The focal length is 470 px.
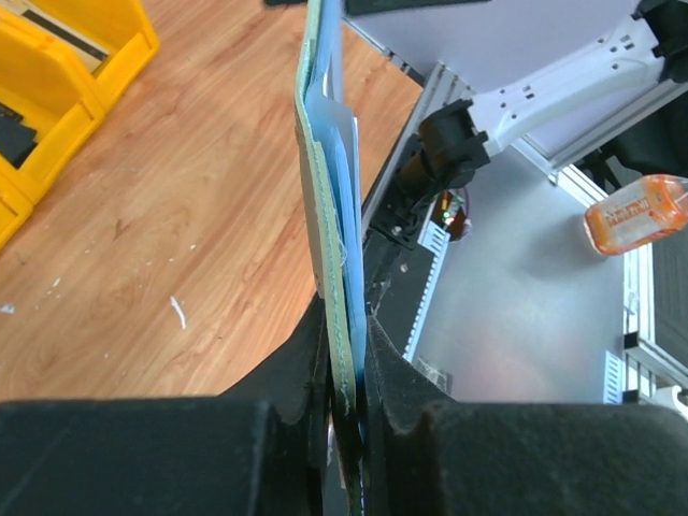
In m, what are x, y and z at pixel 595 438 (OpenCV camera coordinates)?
(0.018, 0.013, 0.033)

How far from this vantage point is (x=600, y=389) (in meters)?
0.70

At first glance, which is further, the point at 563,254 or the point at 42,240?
the point at 563,254

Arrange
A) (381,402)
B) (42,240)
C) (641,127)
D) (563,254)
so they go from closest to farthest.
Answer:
(381,402)
(42,240)
(563,254)
(641,127)

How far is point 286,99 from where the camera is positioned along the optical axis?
2.048ft

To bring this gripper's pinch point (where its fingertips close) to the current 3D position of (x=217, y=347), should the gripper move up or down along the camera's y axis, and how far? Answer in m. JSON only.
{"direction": "down", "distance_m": 0.067}

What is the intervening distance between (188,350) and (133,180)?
0.19 m

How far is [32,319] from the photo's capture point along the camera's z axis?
389mm

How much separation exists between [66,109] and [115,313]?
0.21 meters

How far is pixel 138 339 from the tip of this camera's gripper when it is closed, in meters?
0.34

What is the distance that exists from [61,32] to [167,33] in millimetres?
117

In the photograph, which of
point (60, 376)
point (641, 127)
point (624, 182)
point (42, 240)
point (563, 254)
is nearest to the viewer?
point (60, 376)

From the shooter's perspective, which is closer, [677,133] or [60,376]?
[60,376]

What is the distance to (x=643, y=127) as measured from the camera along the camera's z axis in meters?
2.17

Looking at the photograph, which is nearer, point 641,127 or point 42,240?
point 42,240

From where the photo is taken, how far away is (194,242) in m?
0.48

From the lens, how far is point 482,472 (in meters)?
0.03

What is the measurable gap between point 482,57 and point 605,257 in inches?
17.06

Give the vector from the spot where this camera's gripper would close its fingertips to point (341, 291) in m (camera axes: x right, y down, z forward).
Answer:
(-0.002, -0.012, -0.044)

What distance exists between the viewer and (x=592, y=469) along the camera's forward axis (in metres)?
0.03

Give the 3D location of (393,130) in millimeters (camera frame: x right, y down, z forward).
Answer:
(76, -193, 706)

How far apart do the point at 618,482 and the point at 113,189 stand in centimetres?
50.8

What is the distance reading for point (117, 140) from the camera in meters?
0.49

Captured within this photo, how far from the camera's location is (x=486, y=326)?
638 millimetres

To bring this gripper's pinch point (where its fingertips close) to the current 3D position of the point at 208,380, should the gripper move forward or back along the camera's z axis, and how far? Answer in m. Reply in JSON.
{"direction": "forward", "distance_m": 0.288}

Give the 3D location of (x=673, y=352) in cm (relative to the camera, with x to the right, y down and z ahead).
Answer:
(179.4, 51.3, 247.1)

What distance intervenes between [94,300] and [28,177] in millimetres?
116
